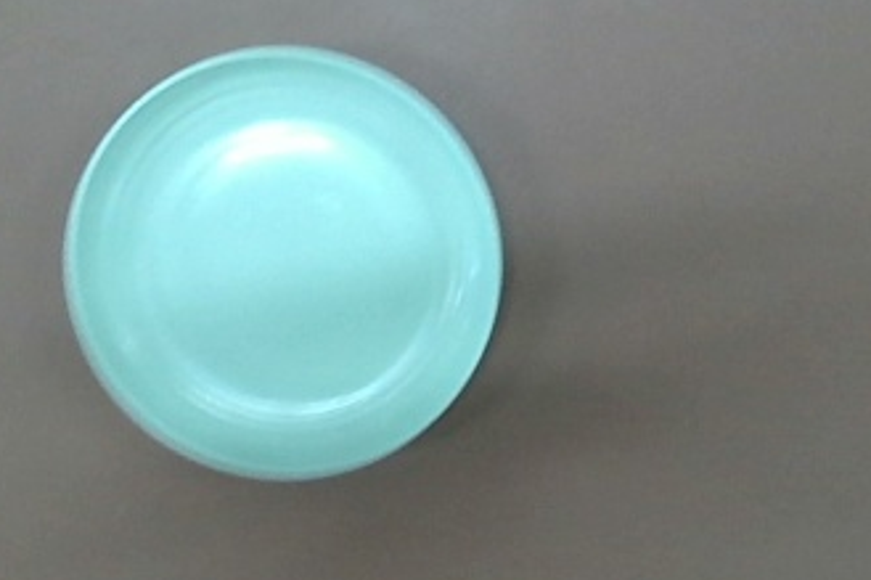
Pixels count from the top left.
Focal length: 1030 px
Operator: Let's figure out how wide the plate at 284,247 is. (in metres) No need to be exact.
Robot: 0.20m
